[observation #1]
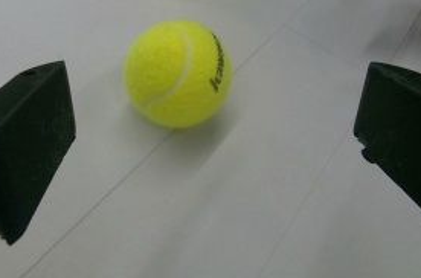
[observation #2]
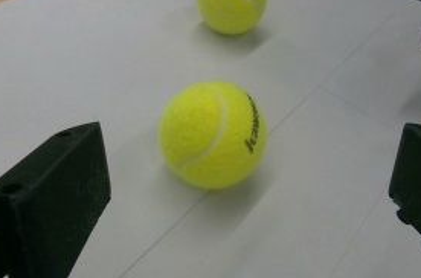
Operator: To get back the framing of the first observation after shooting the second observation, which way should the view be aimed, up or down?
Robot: Down.
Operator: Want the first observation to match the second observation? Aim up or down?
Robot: Up.
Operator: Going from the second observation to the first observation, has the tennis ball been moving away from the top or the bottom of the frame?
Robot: The bottom.
